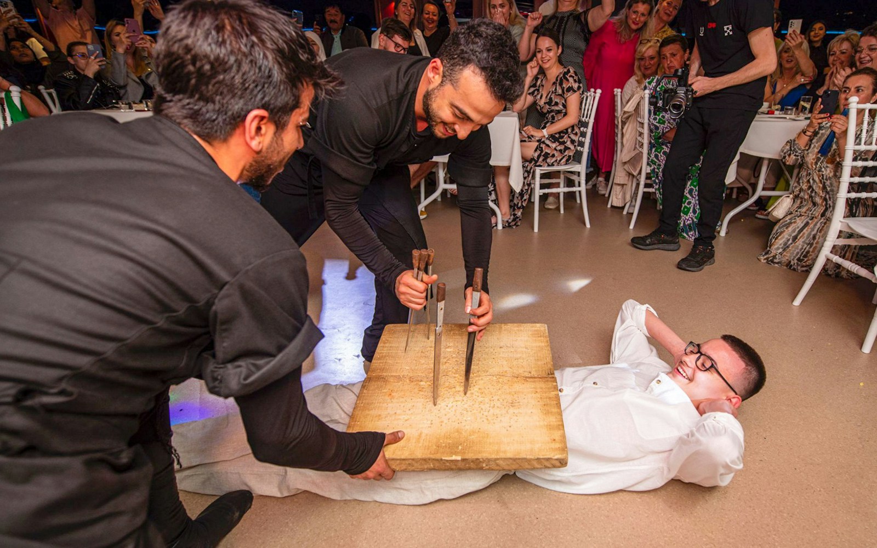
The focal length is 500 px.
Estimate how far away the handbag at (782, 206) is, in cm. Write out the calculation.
Endpoints: (792, 194), (770, 220)
True span ≈ 19.0 cm
Span in pixels = √((792 - 770)² + (220 - 194)²) = 34 px
Distance = focal length × true span / span in pixels = 500 × 19.0 / 34 = 279.4 cm
